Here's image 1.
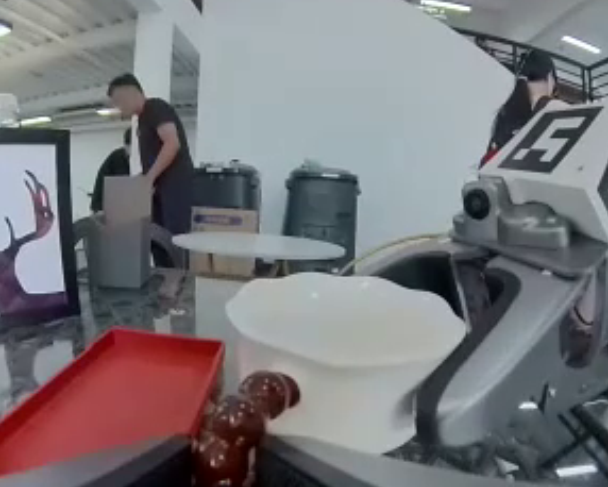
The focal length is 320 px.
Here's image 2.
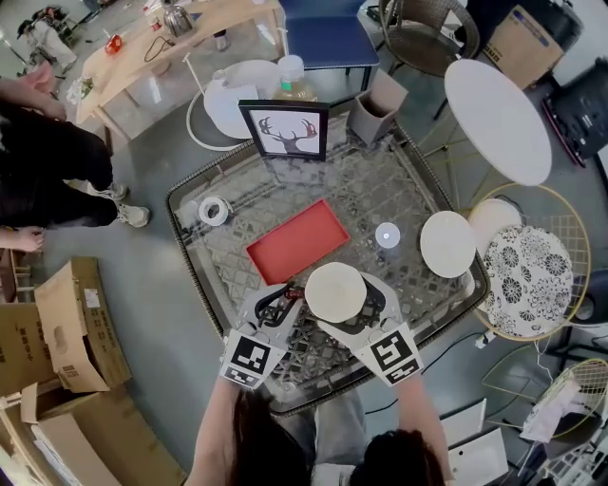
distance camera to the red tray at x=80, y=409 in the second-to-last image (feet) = 0.5
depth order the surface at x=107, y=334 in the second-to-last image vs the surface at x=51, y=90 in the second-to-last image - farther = surface at x=51, y=90 in the second-to-last image
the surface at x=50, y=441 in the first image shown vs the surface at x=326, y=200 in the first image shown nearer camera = surface at x=50, y=441 in the first image shown
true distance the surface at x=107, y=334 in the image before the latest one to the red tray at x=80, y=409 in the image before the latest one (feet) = 0.3
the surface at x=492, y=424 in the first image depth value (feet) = 0.3
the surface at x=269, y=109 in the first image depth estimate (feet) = 9.8
